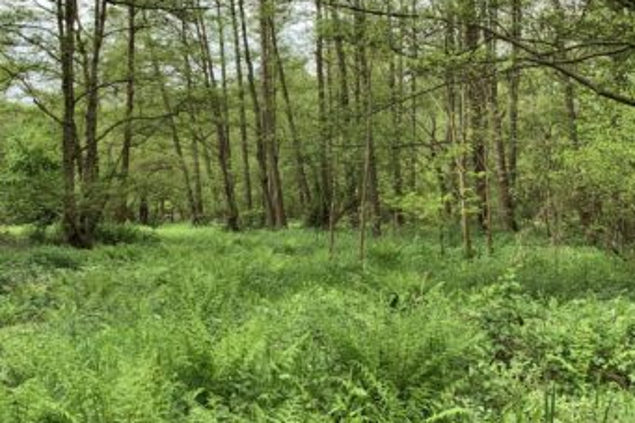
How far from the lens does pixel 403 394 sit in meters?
4.49

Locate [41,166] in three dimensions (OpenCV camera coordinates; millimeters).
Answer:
(-8386, -1361, 17887)

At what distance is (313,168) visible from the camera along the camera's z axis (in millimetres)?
25580

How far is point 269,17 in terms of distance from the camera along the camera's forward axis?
20.8m

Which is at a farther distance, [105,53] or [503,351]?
[105,53]

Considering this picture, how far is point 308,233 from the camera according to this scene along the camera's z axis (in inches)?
798

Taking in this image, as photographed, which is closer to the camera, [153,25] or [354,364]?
[354,364]

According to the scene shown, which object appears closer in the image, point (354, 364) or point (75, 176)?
point (354, 364)

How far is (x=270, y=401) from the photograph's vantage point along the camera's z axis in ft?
13.4

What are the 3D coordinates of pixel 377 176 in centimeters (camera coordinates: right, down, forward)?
(191, -120, 2029)

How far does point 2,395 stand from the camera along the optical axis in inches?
130

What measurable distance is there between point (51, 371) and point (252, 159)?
33403mm

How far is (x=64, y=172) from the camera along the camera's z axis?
15.3m

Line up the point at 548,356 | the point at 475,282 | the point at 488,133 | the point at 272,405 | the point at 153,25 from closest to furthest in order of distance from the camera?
the point at 272,405, the point at 548,356, the point at 475,282, the point at 488,133, the point at 153,25

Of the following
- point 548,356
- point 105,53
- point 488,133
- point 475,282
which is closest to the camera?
point 548,356

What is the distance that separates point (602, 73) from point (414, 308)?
502 cm

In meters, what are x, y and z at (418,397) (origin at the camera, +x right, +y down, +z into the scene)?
(0.67, 1.26, 4.34)

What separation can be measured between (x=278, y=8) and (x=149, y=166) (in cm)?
838

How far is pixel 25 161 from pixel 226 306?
13702 millimetres

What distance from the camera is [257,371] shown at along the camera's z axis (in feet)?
14.0

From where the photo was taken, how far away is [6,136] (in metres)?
19.6

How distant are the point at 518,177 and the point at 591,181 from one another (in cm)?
264

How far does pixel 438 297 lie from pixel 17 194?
40.2 ft
